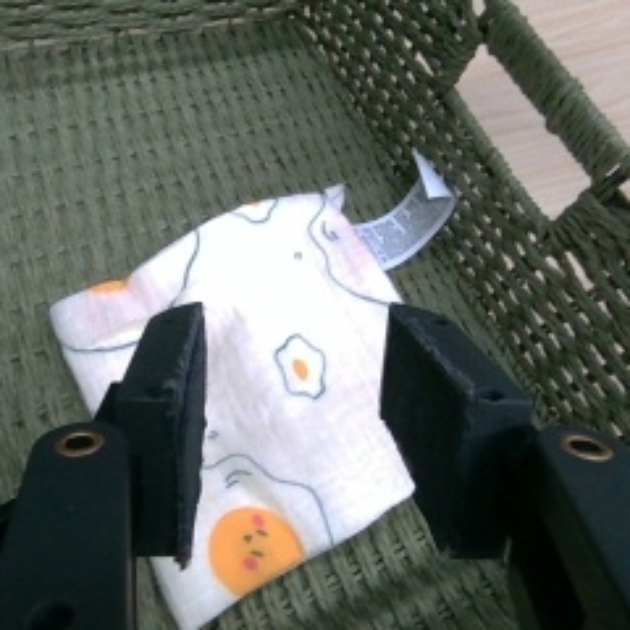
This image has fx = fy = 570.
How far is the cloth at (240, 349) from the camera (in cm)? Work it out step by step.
Physical size ≈ 14.5 cm
Edges: (191, 231), (324, 550)
Size in the image = √((324 - 191)² + (550 - 231)²) = 346 px
Depth = focal length · physical size / size in the image = 570 · 14.5 / 346 = 23.9 cm
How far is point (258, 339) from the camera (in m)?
0.251
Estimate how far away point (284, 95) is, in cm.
34.1
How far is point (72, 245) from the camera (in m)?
0.278
